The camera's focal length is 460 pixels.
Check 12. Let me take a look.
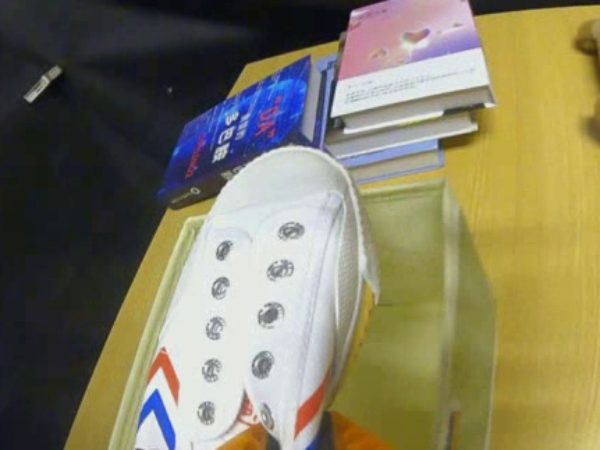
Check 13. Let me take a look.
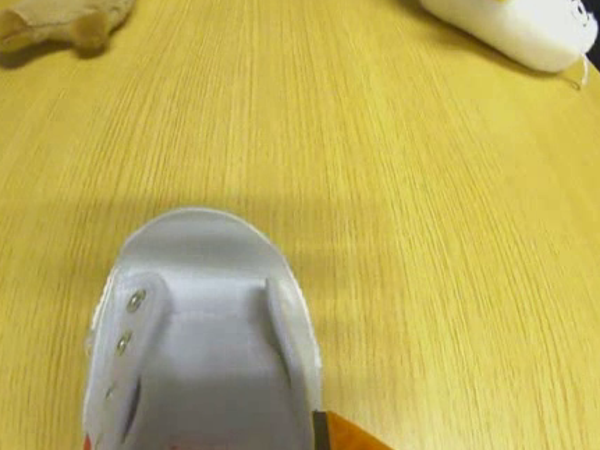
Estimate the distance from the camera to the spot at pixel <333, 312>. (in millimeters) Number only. 209
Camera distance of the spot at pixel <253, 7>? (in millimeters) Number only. 377
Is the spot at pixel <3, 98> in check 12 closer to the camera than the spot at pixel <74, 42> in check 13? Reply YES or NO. NO.
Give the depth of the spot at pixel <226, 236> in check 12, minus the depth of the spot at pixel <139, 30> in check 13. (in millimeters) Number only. -160
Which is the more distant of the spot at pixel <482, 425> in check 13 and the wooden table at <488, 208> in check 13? wooden table at <488, 208> in check 13
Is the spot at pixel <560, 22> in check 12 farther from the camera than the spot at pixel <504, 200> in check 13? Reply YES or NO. YES.
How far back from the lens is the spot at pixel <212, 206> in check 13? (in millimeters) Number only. 238
